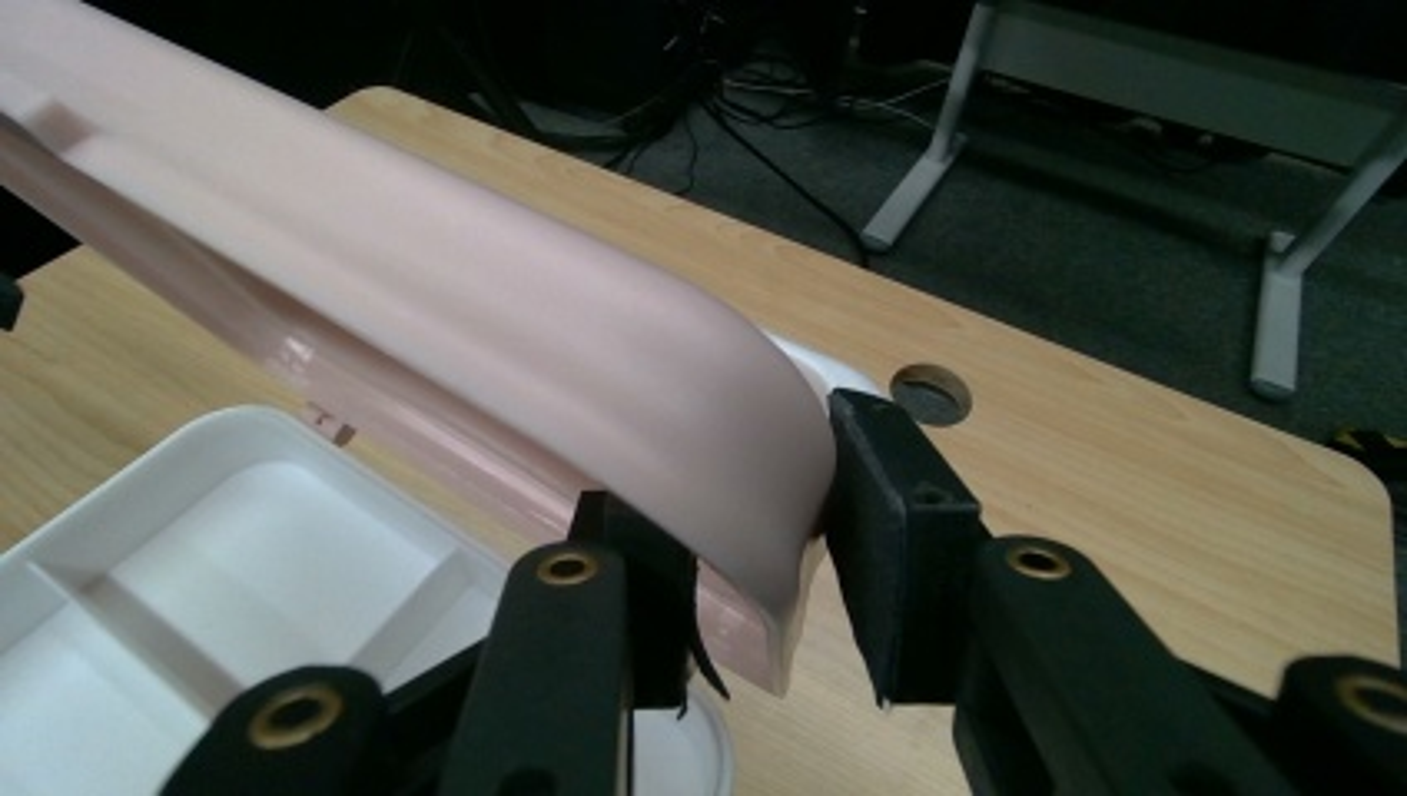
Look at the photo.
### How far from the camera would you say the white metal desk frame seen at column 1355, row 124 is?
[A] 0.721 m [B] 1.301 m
B

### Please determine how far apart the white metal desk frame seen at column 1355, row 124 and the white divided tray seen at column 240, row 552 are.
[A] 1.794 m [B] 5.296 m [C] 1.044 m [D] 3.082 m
A

